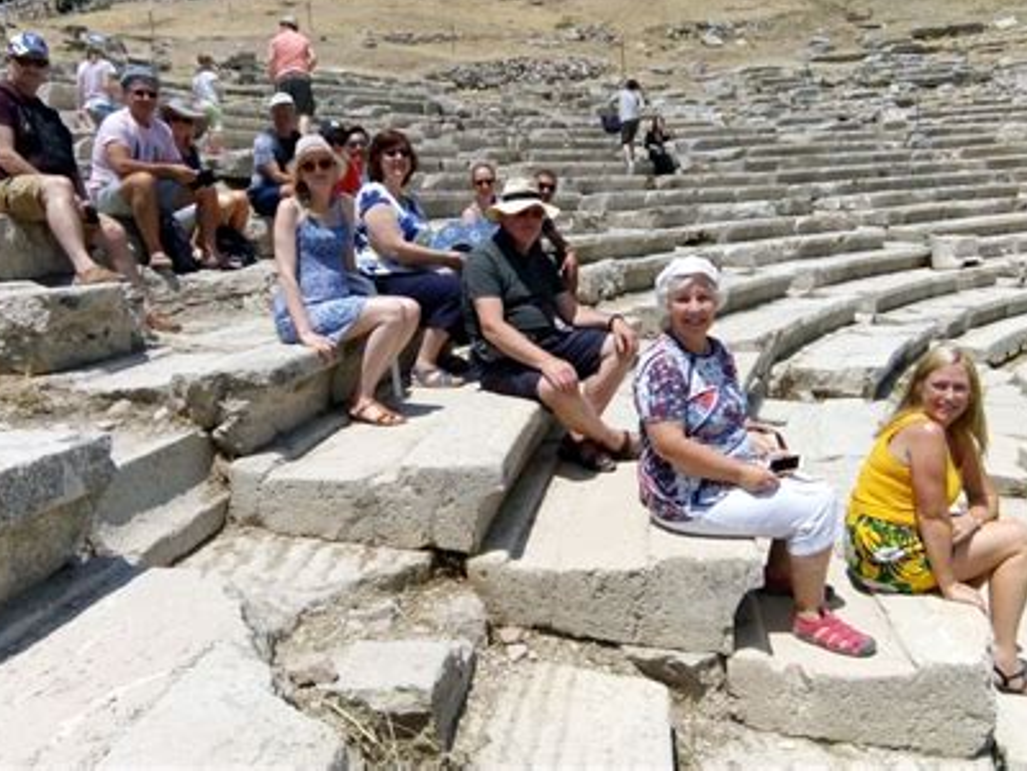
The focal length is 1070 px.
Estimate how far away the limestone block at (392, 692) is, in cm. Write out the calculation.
Opposite edges: (326, 688), (470, 688)
Real size ≈ 32.8 cm
Apparent size = 470 - 326 = 144 px
Depth = focal length × real size / apparent size = 1070 × 32.8 / 144 = 243.7 cm
